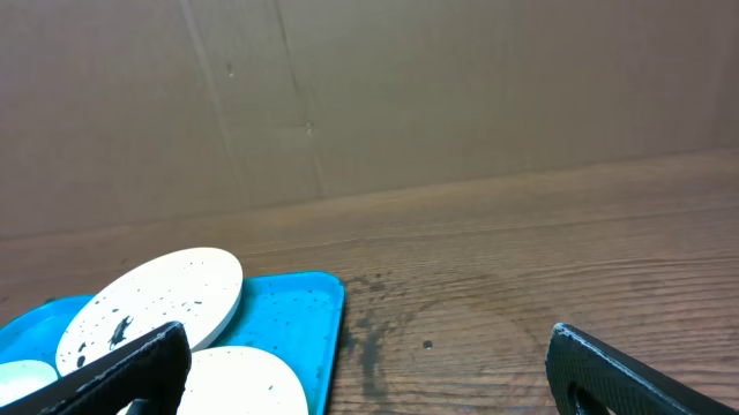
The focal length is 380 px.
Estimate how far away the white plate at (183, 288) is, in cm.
41.3
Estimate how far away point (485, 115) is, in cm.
56.7
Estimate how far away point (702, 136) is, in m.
0.546
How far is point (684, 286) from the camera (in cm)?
32.8
